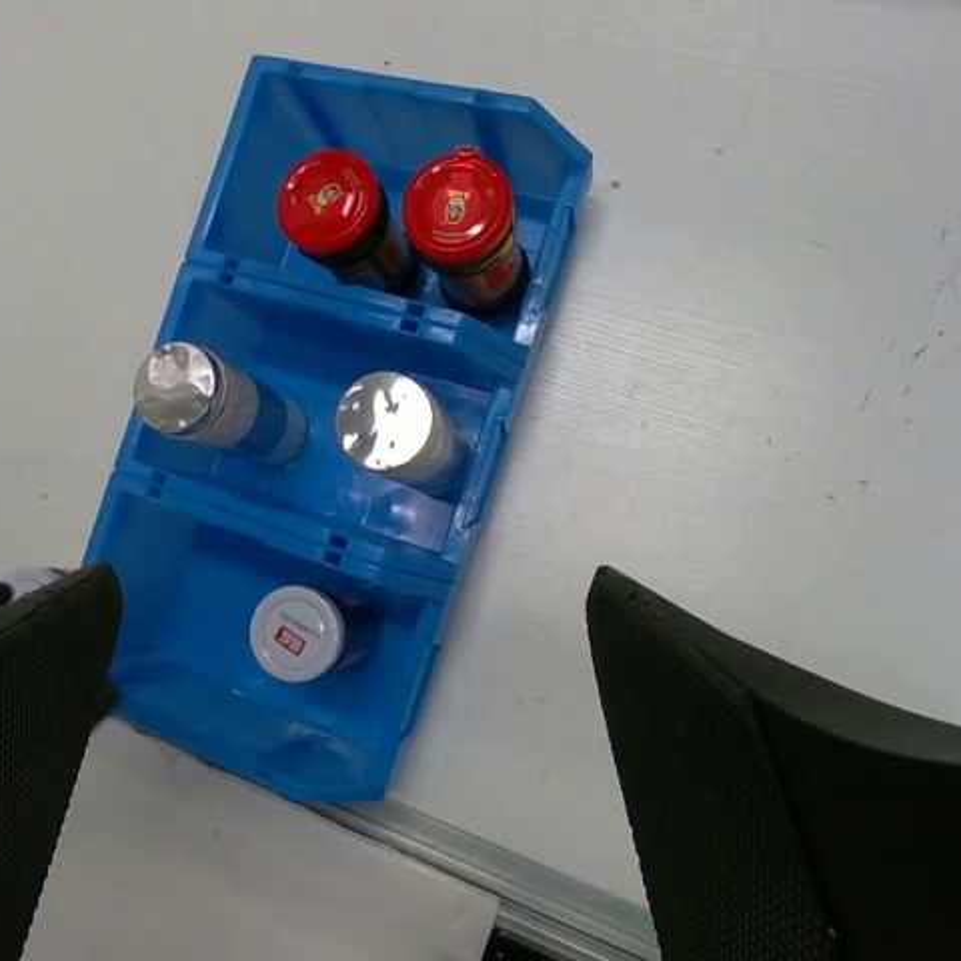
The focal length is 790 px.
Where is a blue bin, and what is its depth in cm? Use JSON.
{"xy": [205, 501], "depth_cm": 51.4}
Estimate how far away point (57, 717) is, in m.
0.122
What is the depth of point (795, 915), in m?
0.074
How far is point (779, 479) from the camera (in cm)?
52.3
